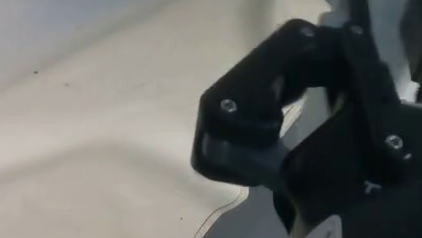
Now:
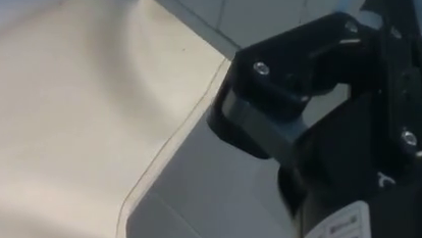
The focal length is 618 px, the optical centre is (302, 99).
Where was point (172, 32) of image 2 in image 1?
[307, 7]
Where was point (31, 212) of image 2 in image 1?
[176, 159]
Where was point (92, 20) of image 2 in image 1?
out of view
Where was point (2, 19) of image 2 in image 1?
out of view
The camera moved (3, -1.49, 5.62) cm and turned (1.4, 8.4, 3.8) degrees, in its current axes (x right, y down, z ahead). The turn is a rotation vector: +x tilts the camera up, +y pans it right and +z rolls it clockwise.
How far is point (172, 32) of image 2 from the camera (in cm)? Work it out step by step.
Match in image 1: (307, 7)
Lens distortion: small
Corrected for the turn = (307, 7) rotated by (-1.4, -8.4, -3.8) degrees = (210, 24)
Disparity in x = 210 - 172 = 38 px
Pixels from centre = 210 - 302 = -92 px
Depth = (focal length * move right - pixels from centre * move ahead) / disparity = (618 * 3 - (-92) * 5.62) / 38 = (1854 - (-517.04)) / 38 = 2371.04 / 38 = 62.4 cm
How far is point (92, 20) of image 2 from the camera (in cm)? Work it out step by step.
Match in image 1: out of view, so can't triangulate
Depth by eye ~ 52.9 cm
